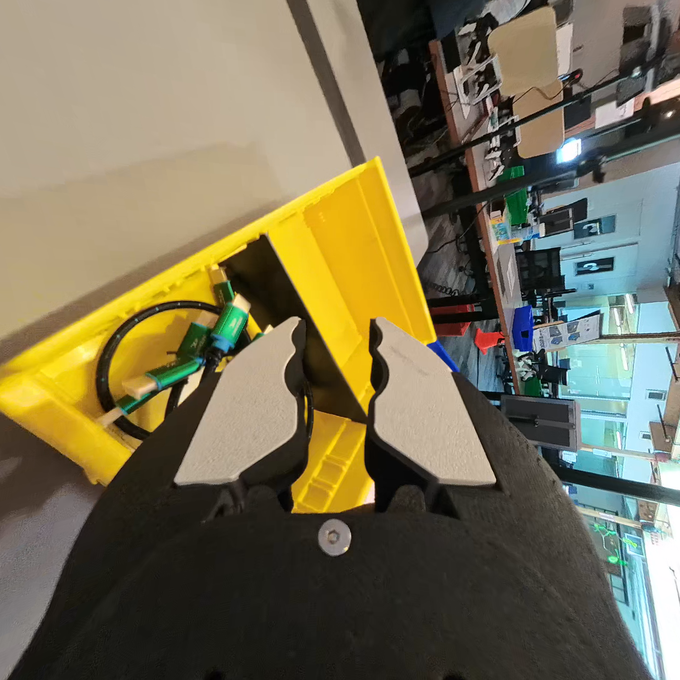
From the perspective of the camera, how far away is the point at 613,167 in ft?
16.170

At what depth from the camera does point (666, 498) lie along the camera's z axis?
823 mm

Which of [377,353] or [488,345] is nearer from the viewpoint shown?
[377,353]

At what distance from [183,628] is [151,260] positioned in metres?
0.227

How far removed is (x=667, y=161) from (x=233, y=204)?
7.511 meters

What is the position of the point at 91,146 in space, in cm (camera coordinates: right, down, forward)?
(-16.1, -12.5, 18.5)

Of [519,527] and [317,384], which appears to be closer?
[519,527]

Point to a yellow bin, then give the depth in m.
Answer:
[349, 257], 0.331 m

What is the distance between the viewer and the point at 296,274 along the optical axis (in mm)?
311

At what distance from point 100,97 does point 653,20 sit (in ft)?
5.646

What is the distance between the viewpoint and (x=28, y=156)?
0.163 meters

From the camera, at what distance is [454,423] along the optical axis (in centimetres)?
7.6

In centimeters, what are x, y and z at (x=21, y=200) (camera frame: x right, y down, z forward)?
(-17.9, -7.8, 16.0)

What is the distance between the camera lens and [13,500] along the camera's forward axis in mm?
154

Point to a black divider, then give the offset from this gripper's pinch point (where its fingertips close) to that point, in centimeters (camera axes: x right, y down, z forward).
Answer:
[279,294], offset (-4.5, -2.7, 7.6)

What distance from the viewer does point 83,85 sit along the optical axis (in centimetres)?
18.3

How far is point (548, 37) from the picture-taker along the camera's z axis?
3.736 feet

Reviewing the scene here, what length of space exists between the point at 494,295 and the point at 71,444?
6.542ft

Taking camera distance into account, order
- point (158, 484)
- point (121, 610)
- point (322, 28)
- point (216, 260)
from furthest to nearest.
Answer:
point (322, 28) → point (216, 260) → point (158, 484) → point (121, 610)
